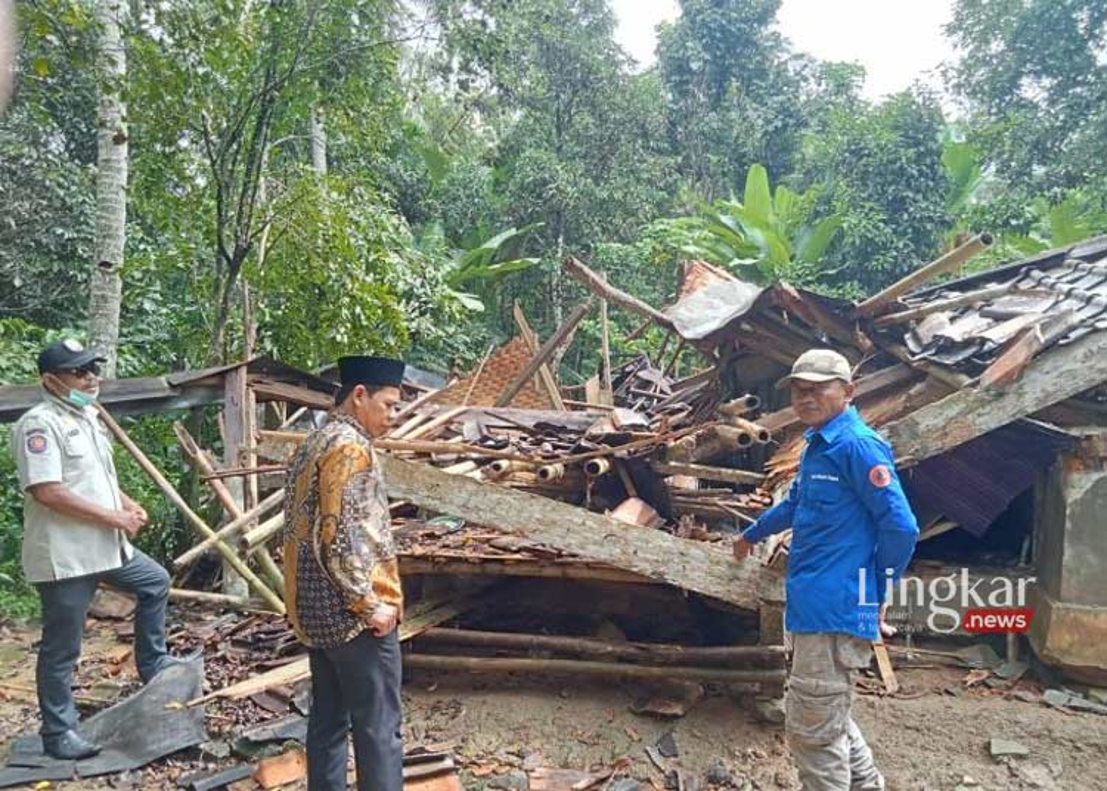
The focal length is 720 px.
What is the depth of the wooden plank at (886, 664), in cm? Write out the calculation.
Edges: (876, 643), (894, 693)
True size ≈ 36.4 cm
Size in pixels = sqrt((894 - 876)^2 + (693 - 643)^2) = 53 px
Distance = focal length * true size / size in pixels = 720 * 36.4 / 53 = 494.5 cm
